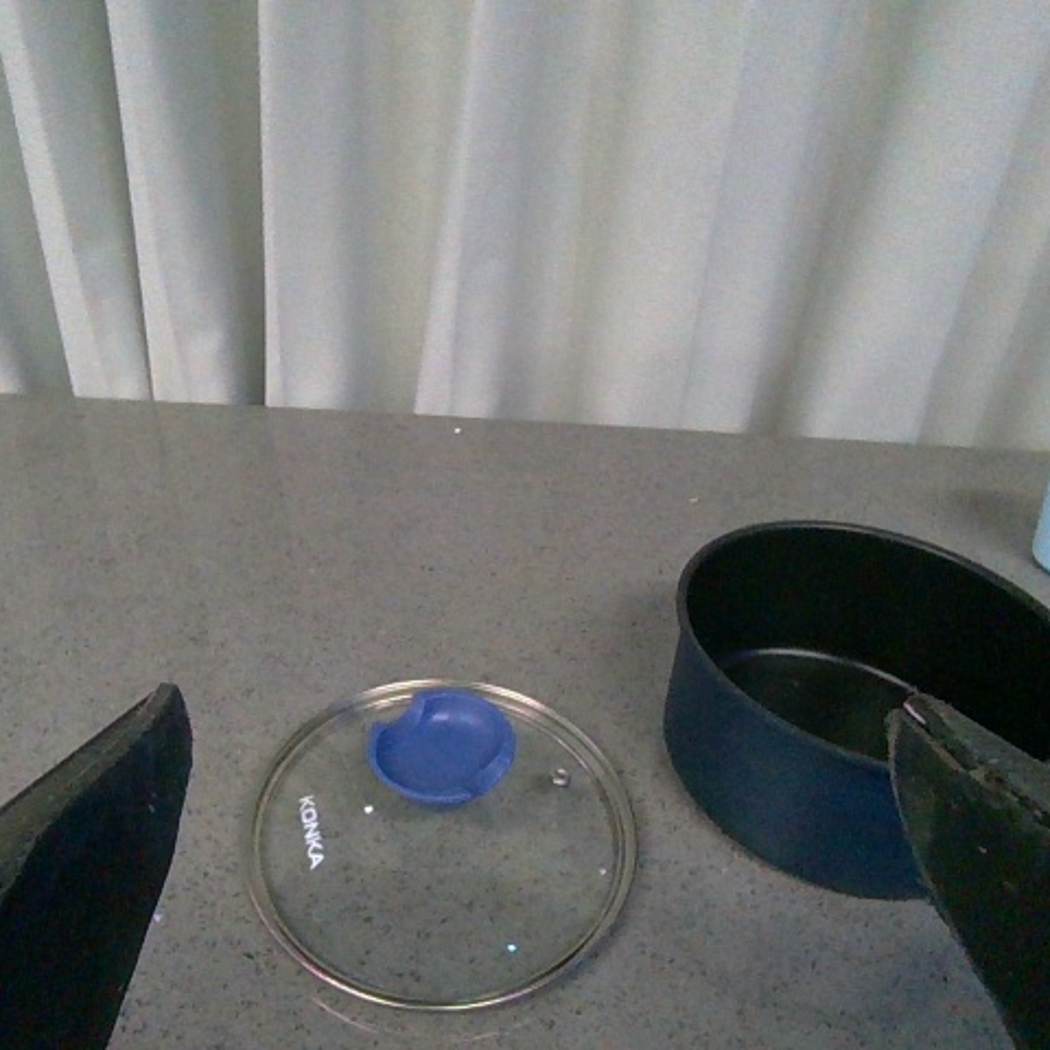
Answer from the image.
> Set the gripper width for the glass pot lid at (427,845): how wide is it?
approximately 162 millimetres
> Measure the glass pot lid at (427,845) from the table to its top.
approximately 54 millimetres
